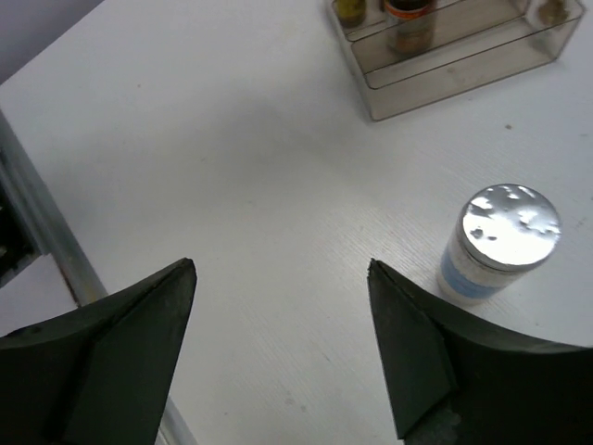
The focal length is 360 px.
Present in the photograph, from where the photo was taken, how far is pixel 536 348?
2.47 inches

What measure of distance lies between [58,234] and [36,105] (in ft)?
0.90

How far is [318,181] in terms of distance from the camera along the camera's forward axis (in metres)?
0.44

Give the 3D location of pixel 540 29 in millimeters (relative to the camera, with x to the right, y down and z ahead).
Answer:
(286, -233, 421)

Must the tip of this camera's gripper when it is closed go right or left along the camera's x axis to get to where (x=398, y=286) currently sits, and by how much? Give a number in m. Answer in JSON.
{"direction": "right", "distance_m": 0.038}

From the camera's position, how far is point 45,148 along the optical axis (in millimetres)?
578

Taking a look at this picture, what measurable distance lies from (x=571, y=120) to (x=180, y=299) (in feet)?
1.50

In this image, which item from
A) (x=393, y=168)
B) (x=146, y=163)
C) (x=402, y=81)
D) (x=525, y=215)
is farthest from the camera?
(x=146, y=163)

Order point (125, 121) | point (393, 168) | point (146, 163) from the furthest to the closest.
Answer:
1. point (125, 121)
2. point (146, 163)
3. point (393, 168)

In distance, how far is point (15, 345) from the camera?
0.201ft

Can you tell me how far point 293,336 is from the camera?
0.38 meters

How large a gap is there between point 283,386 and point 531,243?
263 mm

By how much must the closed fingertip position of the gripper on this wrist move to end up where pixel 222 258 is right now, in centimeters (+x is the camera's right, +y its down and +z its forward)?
(-8.2, 1.9, 28.5)

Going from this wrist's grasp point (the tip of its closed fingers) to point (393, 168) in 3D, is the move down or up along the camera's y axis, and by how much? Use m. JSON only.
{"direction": "up", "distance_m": 0.086}

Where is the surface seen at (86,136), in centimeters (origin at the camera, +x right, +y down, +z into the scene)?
(-33.1, -14.4, 56.6)

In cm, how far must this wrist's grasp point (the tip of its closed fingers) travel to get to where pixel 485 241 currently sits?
14.9

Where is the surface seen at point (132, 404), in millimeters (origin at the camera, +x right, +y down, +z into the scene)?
(-43, 46, 94)

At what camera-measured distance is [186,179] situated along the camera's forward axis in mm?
489

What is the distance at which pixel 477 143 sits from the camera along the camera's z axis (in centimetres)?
41.0

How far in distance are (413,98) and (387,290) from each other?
0.39 m

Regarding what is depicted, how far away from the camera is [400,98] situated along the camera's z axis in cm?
45.4

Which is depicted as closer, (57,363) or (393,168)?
(57,363)

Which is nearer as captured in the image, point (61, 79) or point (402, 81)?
point (402, 81)

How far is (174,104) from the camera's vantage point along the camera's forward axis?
544 mm

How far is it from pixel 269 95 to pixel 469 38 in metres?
0.27

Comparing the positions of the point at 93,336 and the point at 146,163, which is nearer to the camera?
the point at 93,336

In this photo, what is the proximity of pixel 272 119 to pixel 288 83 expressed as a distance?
0.196ft
